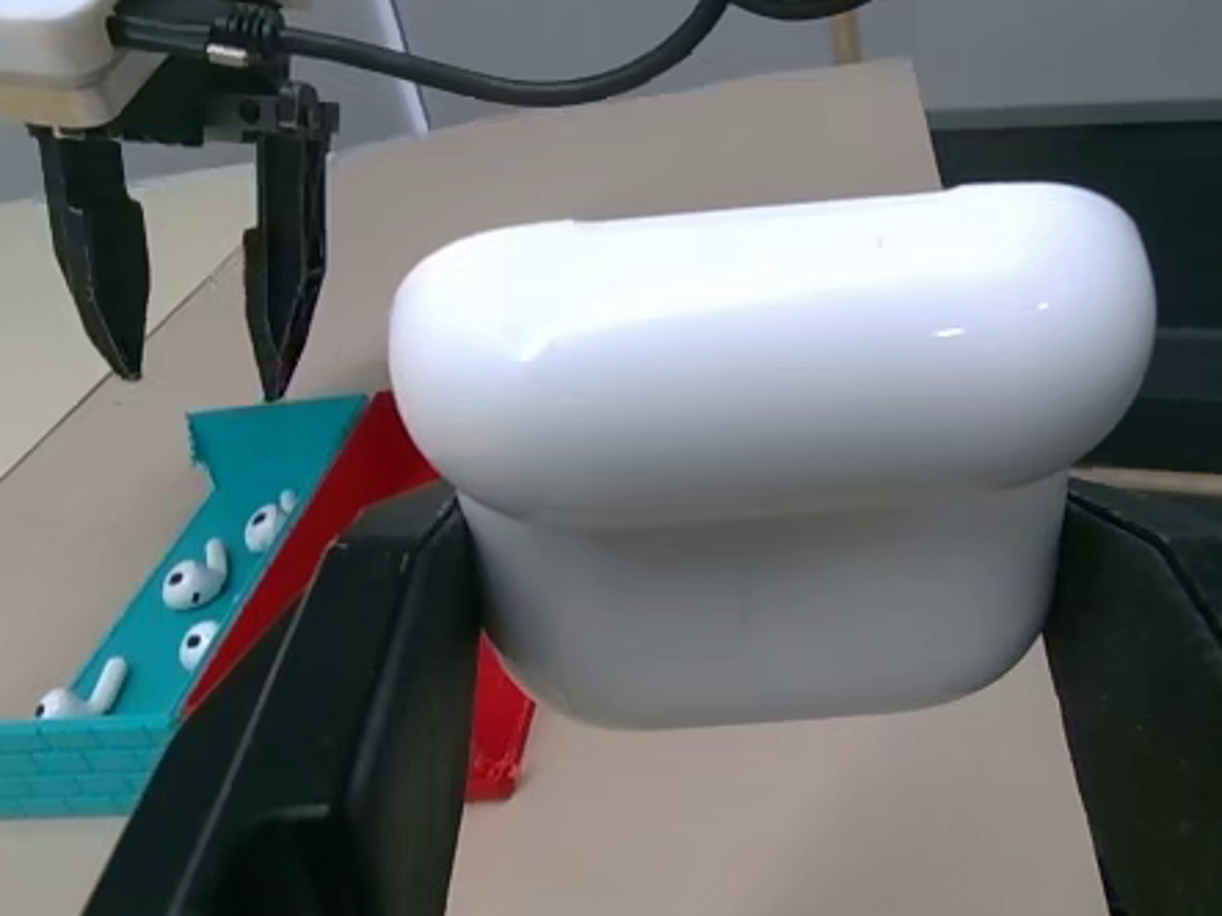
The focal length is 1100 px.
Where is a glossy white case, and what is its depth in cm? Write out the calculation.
Location: (757, 451)
Edges: (459, 489), (1105, 433)
Size in pixels = sqrt((1105 - 459)^2 + (489 - 433)^2) = 648 px
True size ≈ 4.4 cm
Depth = focal length * true size / size in pixels = 1100 * 4.4 / 648 = 7.5 cm
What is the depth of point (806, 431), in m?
0.071
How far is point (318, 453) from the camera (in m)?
0.371
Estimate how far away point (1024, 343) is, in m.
0.070
